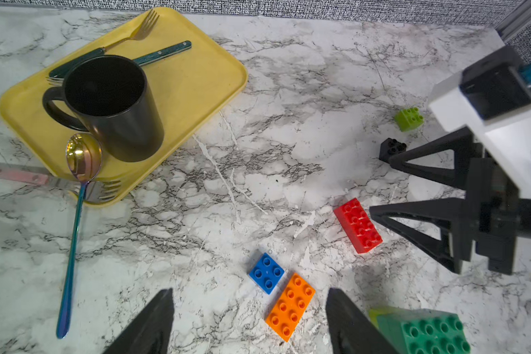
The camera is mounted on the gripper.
If a rail moved the gripper sideways until it reached the orange brick located at [291, 305], would it carry the gripper right or left in the camera image?
right
Hit the spoon located at [83, 156] sideways toward the nearest side edge of the frame. Which way is that, right or left?
left
Suppose the orange brick located at [291, 305] is pushed on its right side, camera view. Does it slide toward the spoon located at [83, 156]?
yes
